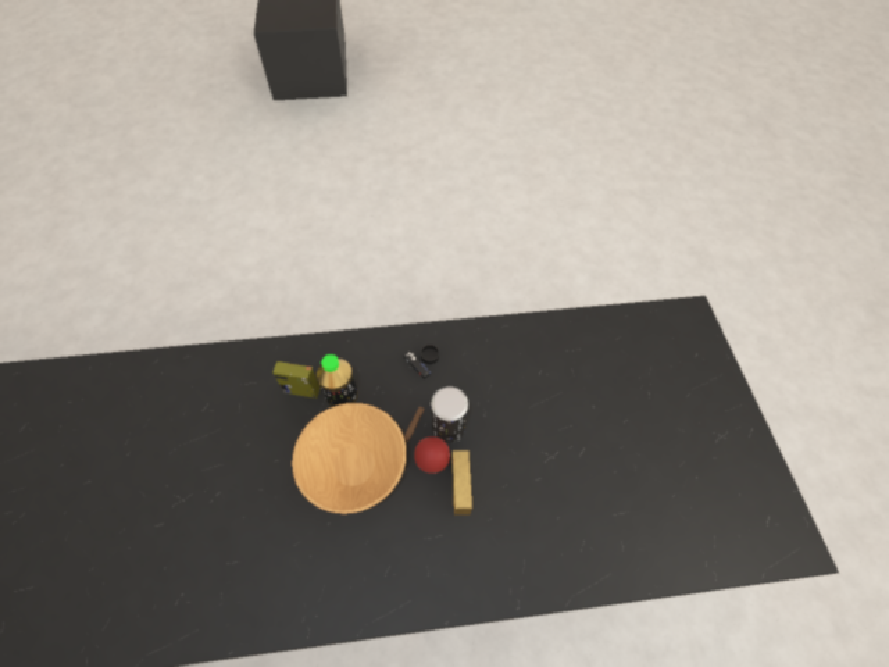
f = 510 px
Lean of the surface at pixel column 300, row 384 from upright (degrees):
1°
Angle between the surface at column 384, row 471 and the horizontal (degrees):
43°
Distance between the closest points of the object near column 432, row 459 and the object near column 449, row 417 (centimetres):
0.8 centimeters
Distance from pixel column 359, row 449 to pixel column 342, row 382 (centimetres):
13.9 centimeters
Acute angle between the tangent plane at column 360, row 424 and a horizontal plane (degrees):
44°
